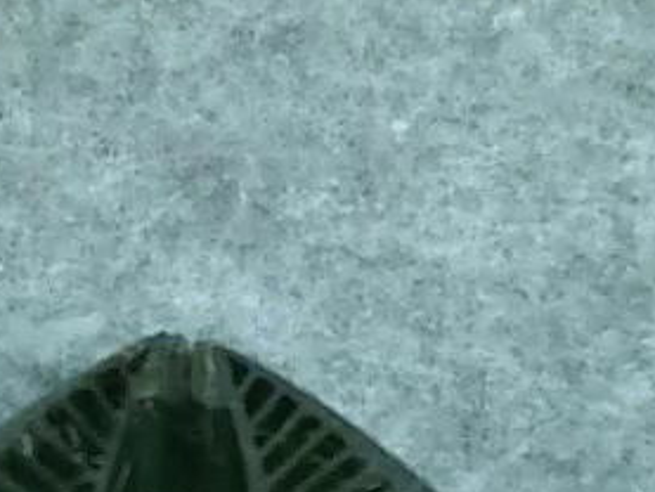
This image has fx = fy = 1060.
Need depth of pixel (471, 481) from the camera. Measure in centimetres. 14.9 cm.
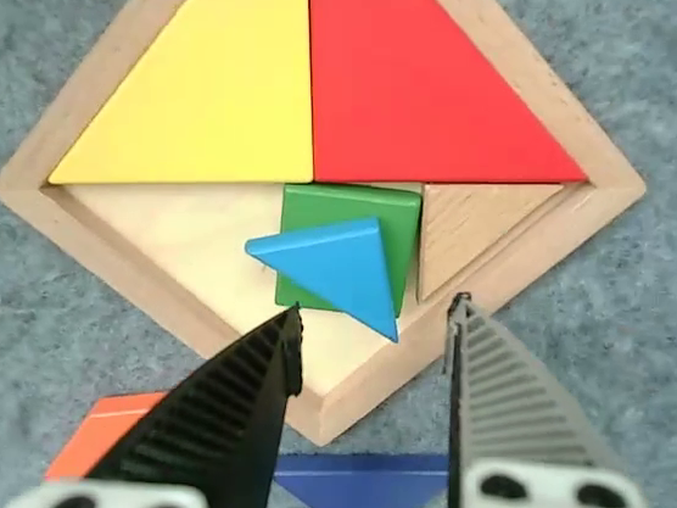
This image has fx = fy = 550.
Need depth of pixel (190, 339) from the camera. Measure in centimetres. 16.0 cm.
